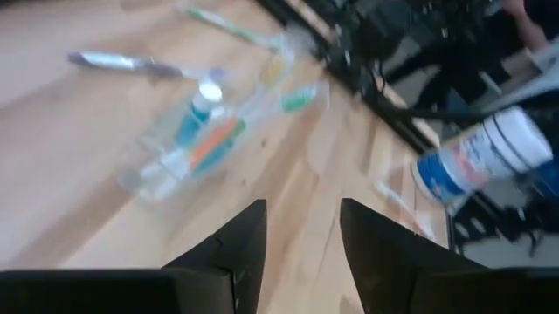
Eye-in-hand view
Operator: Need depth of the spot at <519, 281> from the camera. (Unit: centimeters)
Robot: 3.6 cm.
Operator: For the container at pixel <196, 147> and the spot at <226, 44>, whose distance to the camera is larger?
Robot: The spot at <226, 44>.
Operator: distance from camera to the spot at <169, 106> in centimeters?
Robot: 34.2 cm.
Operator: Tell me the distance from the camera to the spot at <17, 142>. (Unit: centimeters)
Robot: 23.5 cm.
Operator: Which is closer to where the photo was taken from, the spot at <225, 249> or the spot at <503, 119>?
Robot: The spot at <225, 249>.
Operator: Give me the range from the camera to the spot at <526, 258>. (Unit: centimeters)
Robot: 73.5 cm.
